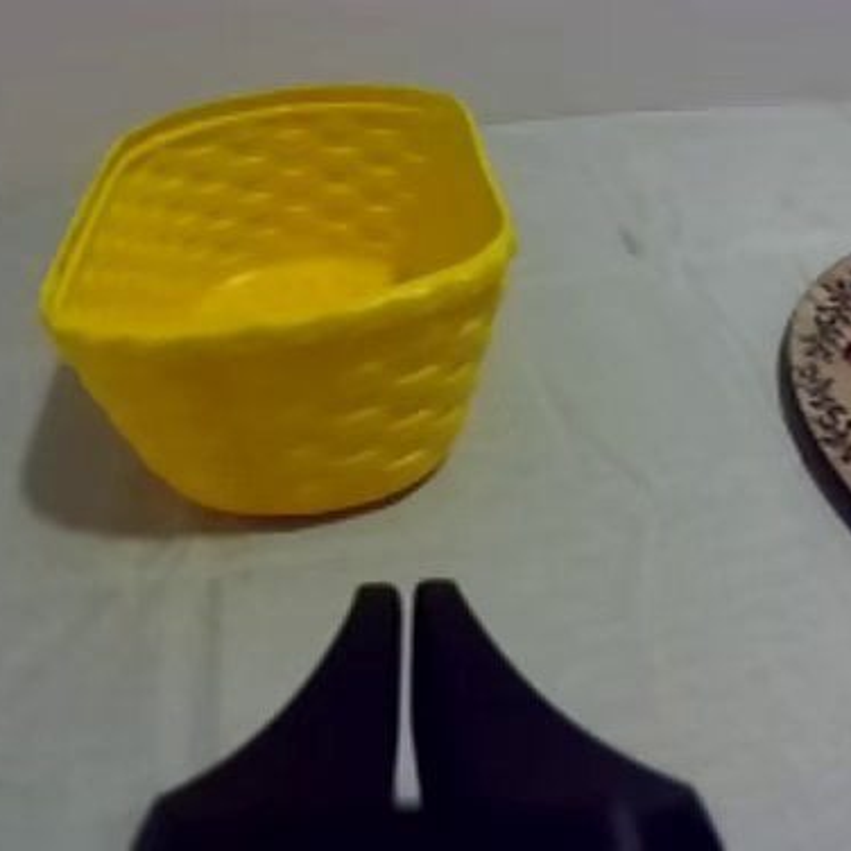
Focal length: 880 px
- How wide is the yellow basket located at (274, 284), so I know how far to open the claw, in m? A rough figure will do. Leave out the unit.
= 0.18
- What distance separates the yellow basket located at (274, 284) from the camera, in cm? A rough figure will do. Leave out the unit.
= 52
